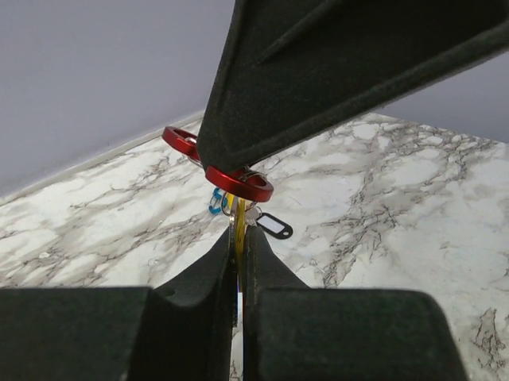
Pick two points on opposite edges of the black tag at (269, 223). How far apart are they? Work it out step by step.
Physical size ≈ 4.1 cm
Edges: (258, 217), (290, 236)
Apparent size = sqrt((290 - 258)^2 + (236 - 217)^2) = 37 px
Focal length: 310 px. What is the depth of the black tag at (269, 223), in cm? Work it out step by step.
Depth = focal length * physical size / apparent size = 310 * 4.1 / 37 = 34.4 cm
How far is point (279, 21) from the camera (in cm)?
7.4
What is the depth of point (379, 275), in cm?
26.9
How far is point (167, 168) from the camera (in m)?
0.446
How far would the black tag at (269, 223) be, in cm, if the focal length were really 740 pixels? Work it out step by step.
Depth = focal length * physical size / apparent size = 740 * 4.1 / 37 = 82.0 cm
